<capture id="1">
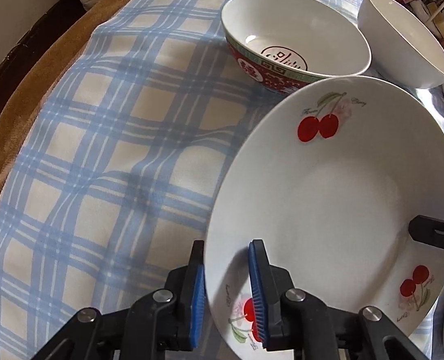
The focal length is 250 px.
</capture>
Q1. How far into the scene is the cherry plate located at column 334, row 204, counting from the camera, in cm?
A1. 13.7

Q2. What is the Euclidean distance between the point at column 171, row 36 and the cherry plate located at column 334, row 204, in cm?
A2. 19.4

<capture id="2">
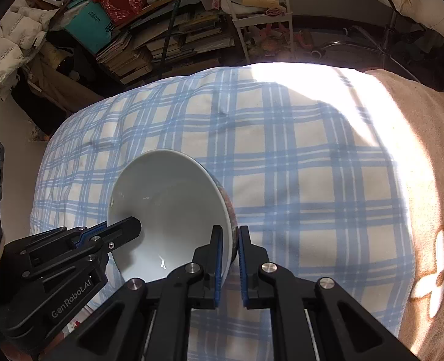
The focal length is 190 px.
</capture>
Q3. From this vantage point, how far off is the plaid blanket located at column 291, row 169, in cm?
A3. 15.0

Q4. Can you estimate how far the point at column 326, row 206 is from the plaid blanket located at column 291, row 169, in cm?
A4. 4.3

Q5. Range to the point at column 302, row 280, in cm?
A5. 7.1

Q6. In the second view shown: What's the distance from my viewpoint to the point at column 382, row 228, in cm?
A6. 10.7

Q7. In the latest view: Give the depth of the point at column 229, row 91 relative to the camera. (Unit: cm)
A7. 20.2

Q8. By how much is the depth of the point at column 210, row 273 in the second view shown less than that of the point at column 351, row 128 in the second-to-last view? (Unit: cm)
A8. 5.4

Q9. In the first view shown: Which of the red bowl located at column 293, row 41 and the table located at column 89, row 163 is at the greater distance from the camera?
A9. red bowl

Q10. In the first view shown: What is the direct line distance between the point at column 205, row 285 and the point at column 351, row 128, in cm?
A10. 11.6

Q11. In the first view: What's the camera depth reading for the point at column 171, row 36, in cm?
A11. 20.0

